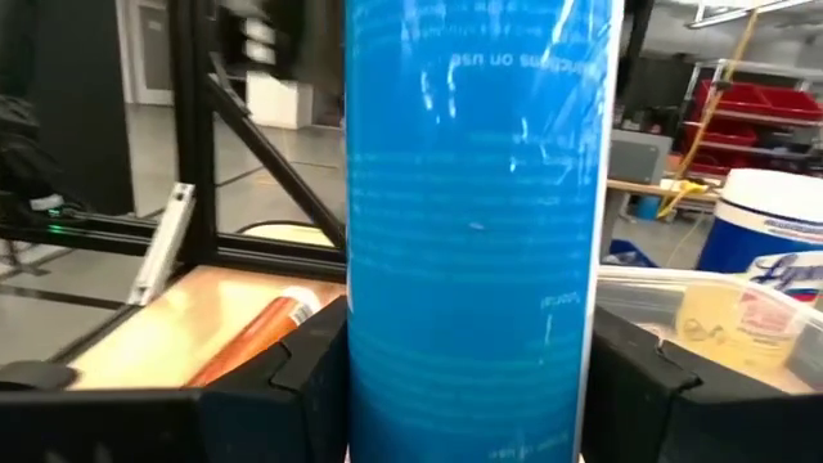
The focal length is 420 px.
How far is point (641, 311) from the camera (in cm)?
28.9
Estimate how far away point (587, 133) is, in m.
0.065
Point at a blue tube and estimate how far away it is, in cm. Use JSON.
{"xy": [481, 75], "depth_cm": 5.9}
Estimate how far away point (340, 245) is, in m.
0.524
